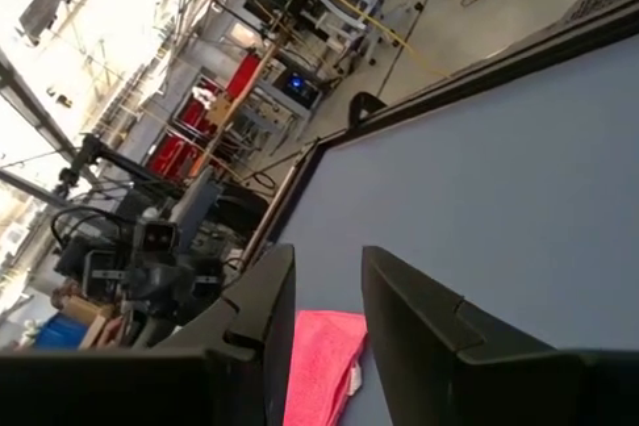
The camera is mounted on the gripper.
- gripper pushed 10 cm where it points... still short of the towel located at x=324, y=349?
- Yes
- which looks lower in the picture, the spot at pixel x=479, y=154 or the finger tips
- The finger tips
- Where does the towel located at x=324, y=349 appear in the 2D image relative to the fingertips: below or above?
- Below
